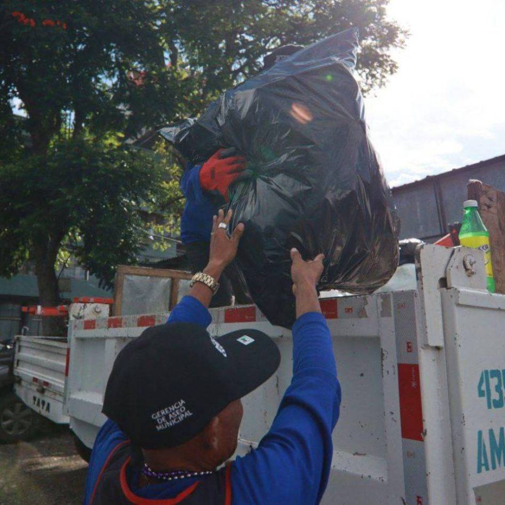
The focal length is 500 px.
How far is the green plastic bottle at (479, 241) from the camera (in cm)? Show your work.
Edges: (476, 200), (487, 289)
Physical size ~ 32.6 cm
Apparent size = sqrt((487 - 476)**2 + (289 - 200)**2) = 90 px
Depth = focal length * physical size / apparent size = 500 * 32.6 / 90 = 181.1 cm
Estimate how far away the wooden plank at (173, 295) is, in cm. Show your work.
Edges: (174, 276), (171, 309)
Physical size ~ 25.8 cm
Apparent size = sqrt((174 - 171)**2 + (309 - 276)**2) = 33 px
Depth = focal length * physical size / apparent size = 500 * 25.8 / 33 = 390.9 cm
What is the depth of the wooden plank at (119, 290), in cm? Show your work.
Edges: (122, 265), (115, 316)
Physical size ~ 38.7 cm
Apparent size = sqrt((122 - 115)**2 + (316 - 265)**2) = 51 px
Depth = focal length * physical size / apparent size = 500 * 38.7 / 51 = 379.4 cm
